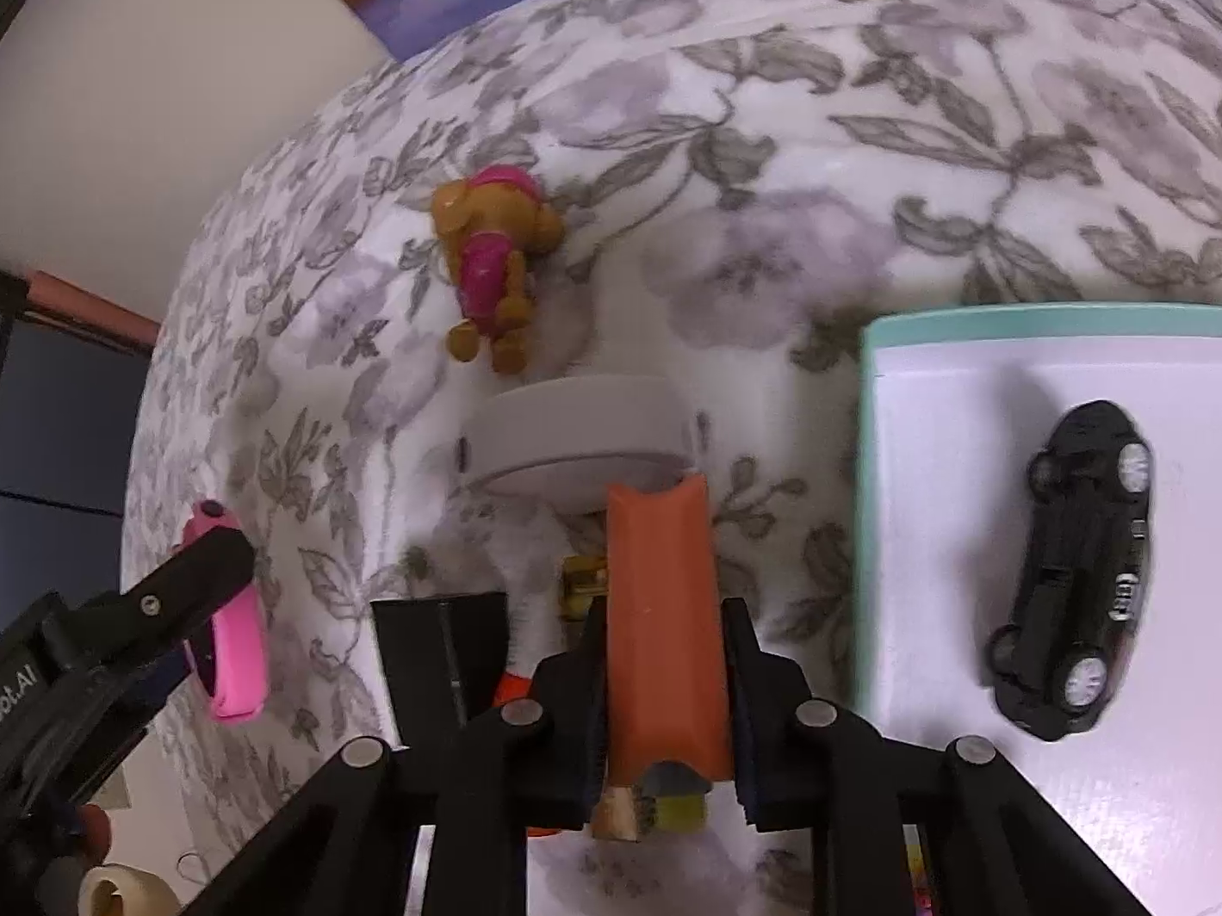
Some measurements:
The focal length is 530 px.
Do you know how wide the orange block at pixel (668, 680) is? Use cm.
2.0 centimetres.
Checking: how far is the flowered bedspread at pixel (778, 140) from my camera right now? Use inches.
6.1 inches.
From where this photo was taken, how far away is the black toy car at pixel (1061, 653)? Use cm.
8.0 centimetres.
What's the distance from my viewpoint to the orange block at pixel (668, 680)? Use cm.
8.4 centimetres.
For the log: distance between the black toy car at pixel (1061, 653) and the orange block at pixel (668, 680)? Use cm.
8.0 centimetres.
